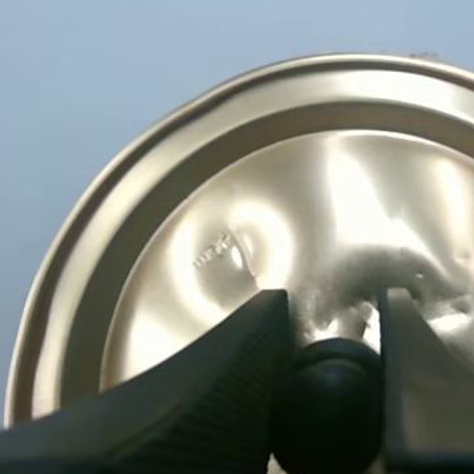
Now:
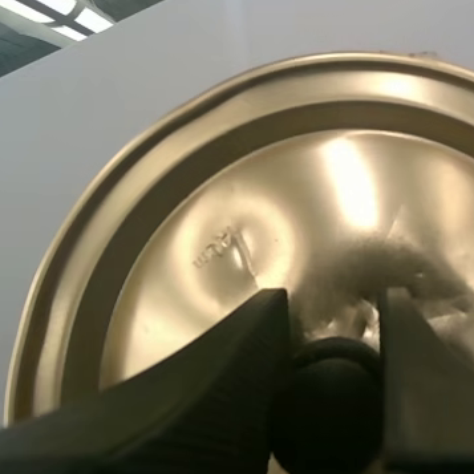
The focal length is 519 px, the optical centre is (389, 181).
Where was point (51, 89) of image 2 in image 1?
out of view
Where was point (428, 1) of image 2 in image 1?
out of view
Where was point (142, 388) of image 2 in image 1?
on the gripper
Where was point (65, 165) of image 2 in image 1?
out of view
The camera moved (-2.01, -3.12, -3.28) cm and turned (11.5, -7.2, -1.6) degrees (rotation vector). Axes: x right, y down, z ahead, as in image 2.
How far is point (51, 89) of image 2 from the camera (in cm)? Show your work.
Match in image 1: out of view, so can't triangulate
Depth ≈ 25.3 cm
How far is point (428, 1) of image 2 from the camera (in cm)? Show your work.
Match in image 1: out of view, so can't triangulate
Depth ≈ 27.5 cm
